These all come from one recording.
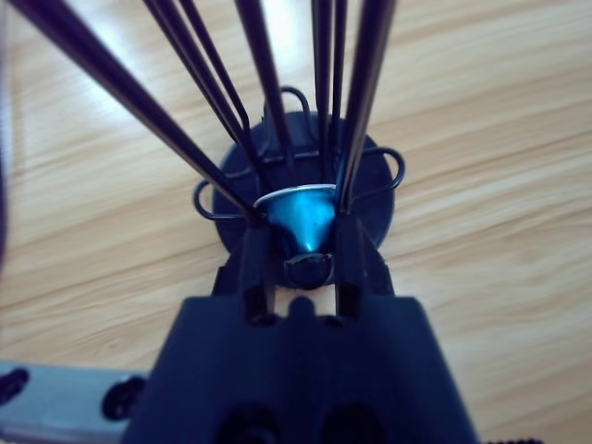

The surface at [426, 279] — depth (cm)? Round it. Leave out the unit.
16
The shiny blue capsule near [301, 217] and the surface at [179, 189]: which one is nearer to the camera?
shiny blue capsule near [301, 217]
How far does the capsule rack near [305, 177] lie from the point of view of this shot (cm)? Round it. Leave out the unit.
17
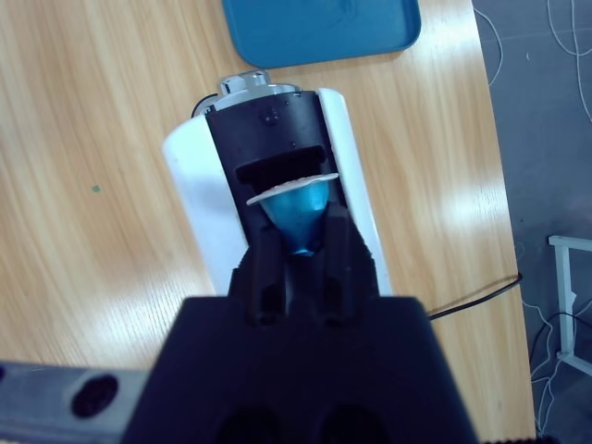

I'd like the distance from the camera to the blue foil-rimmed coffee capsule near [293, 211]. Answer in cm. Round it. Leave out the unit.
10
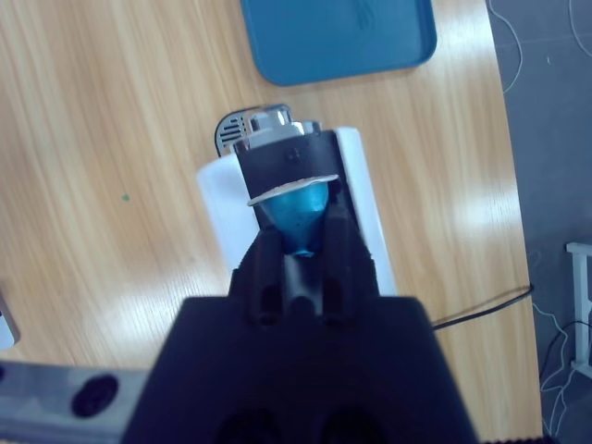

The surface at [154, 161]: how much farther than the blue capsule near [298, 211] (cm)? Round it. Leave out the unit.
21
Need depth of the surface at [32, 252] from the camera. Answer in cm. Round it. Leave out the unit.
30
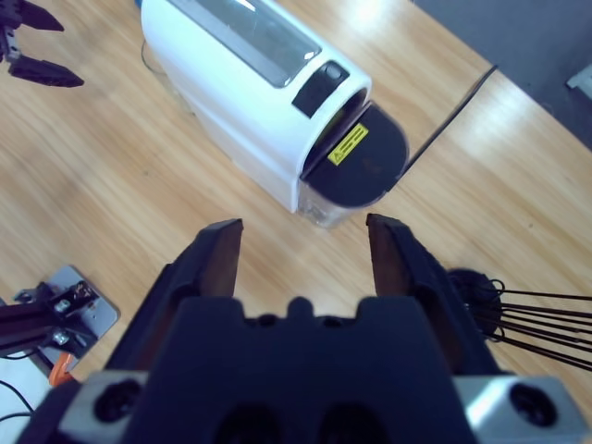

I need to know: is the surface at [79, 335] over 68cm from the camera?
no
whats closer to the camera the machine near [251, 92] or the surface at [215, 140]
machine near [251, 92]
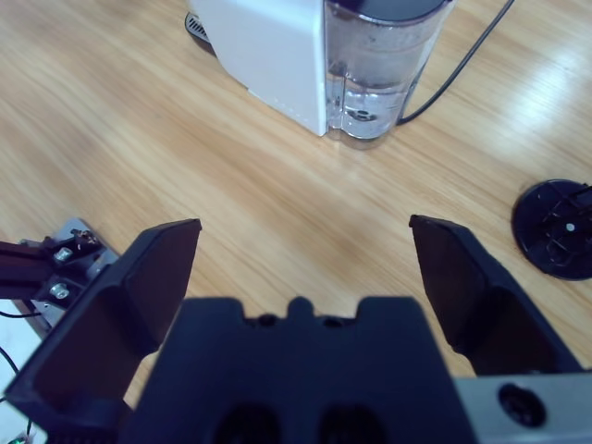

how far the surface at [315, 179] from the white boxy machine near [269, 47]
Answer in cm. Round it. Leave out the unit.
14
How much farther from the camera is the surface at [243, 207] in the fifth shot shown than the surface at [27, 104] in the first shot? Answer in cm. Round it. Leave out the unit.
14
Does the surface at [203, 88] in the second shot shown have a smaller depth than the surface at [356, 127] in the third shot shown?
yes
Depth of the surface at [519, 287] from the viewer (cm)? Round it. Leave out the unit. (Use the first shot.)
16
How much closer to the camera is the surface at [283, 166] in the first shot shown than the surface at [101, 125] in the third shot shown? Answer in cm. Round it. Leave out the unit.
13
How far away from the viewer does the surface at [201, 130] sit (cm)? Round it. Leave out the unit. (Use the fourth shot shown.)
43
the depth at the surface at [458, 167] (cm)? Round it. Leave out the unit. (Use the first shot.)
17
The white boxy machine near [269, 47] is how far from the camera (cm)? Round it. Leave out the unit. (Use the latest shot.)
26
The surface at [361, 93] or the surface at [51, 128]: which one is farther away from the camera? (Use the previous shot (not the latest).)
surface at [51, 128]
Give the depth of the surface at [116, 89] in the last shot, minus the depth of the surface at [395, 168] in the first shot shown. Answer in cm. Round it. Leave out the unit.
22
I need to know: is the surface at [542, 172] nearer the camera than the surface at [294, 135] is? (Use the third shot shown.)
no
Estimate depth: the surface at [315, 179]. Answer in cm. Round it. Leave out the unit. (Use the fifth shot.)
33
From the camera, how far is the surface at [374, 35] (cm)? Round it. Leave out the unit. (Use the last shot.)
18
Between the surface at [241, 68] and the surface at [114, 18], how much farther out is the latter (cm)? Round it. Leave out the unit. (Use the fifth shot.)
9
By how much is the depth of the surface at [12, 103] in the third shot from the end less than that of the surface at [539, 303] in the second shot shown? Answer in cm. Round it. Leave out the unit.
118
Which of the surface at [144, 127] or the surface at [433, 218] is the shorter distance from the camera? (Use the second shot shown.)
surface at [144, 127]
